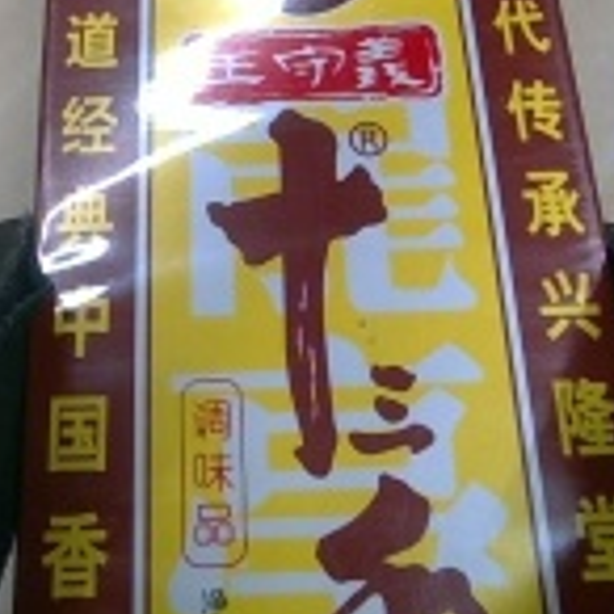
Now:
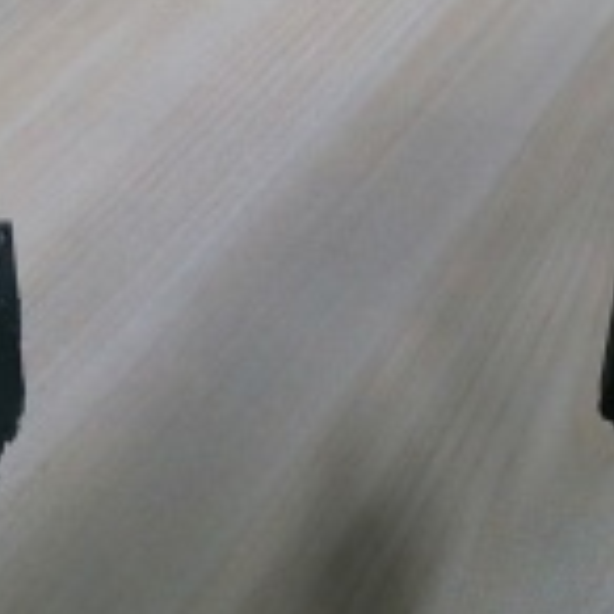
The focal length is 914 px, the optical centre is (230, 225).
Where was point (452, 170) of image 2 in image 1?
hidden
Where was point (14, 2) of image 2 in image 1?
out of view
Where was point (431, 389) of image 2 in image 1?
hidden
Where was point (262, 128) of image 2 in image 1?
hidden
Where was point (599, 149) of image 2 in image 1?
out of view
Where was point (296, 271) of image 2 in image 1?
hidden
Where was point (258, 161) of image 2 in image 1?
hidden
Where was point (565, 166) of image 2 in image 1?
out of view
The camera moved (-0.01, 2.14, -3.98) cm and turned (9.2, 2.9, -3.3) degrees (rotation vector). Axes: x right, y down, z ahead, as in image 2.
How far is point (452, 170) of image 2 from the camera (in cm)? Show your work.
Match in image 1: hidden, so can't triangulate
Estimated depth ~ 16.9 cm
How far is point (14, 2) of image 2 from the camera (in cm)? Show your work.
Match in image 1: out of view, so can't triangulate
Estimated depth ~ 19.0 cm
